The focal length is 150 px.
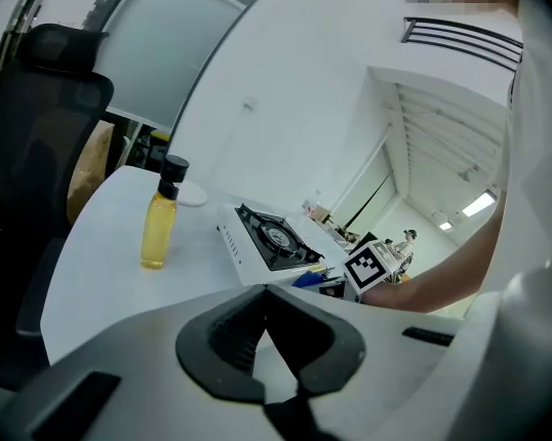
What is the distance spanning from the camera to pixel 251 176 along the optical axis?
1.32 meters

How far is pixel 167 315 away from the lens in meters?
0.06

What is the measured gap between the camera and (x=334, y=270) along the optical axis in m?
0.66

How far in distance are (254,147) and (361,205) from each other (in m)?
3.23

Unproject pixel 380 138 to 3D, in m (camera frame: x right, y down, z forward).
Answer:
(1.598, -1.201, 1.950)

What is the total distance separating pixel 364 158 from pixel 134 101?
2.74 m

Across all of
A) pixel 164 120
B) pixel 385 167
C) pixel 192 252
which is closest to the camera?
pixel 192 252

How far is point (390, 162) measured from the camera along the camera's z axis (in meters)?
2.92

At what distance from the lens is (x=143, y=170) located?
16.87 inches

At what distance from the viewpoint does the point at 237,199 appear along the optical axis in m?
0.70

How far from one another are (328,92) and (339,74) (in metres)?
0.21

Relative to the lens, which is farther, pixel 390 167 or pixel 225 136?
pixel 390 167

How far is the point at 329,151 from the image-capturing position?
158.7 centimetres

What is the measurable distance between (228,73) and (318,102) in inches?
31.96

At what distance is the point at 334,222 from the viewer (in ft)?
10.69

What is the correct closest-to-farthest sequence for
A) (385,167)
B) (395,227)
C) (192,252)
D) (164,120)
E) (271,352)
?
(271,352) → (192,252) → (164,120) → (385,167) → (395,227)

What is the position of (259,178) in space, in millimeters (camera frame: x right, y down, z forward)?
(-153, -381, 1377)

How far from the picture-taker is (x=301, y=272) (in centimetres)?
36.0

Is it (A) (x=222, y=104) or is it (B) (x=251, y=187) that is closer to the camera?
(A) (x=222, y=104)

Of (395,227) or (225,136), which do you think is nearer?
(225,136)

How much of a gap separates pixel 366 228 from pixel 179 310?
5.59 metres

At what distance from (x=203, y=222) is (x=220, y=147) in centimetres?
82.1

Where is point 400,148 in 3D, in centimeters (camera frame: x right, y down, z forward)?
(238.3, -131.5, 234.7)
